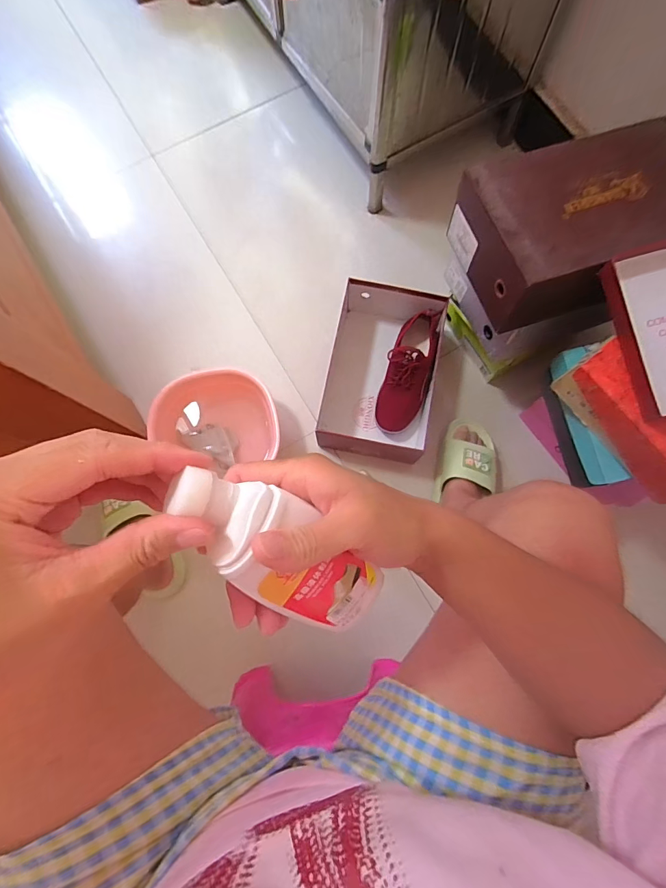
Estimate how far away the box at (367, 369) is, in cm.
81.6
